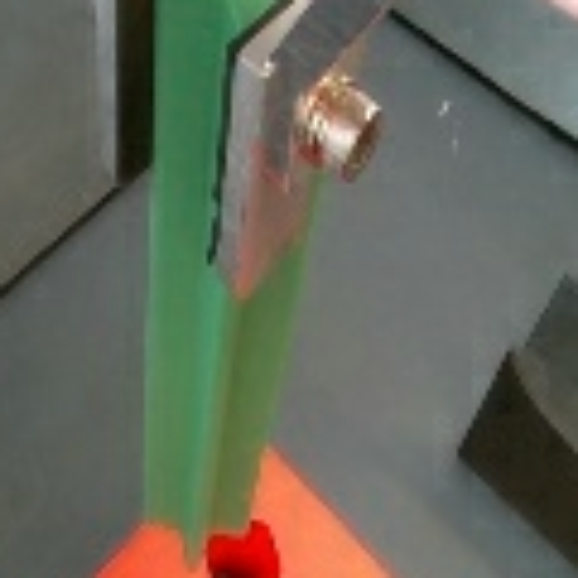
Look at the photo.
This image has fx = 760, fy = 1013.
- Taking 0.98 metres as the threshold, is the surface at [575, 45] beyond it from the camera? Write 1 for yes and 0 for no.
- 0
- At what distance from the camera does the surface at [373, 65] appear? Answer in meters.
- About 0.623 metres from the camera.
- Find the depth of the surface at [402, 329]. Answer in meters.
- Its depth is about 0.494 metres.
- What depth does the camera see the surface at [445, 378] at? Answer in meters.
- About 0.480 metres.
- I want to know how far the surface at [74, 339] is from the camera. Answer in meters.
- It's roughly 0.448 metres from the lens.
